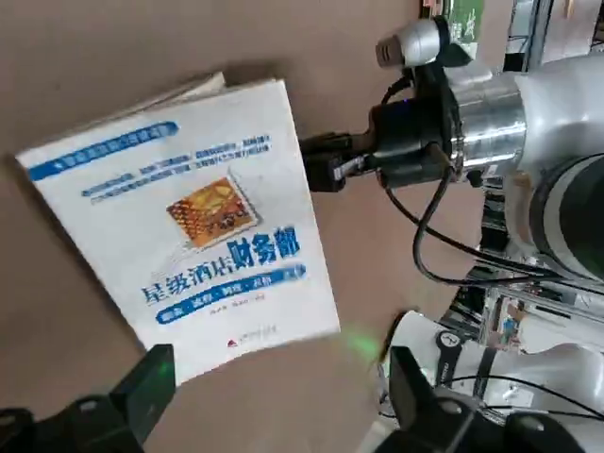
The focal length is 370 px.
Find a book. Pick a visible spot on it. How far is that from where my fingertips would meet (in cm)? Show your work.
Where the fingertips would meet: pixel (284, 350), depth ≈ 15.6 cm
Book: pixel (179, 195), depth ≈ 25.1 cm
Forward = object depth - fingertip depth = 25.1 - 15.6 = 9.5 cm
Right of the fingertips ≈ -7.7 cm
Down from the fingertips ≈ -7.5 cm
Straight-line distance = sqrt(forward^2 + right^2 + down^2) = sqrt(9.5^2 + (-7.7)^2 + (-7.5)^2) = 14.3 cm
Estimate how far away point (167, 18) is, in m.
0.270
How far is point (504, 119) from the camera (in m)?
0.284
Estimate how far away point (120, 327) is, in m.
0.298
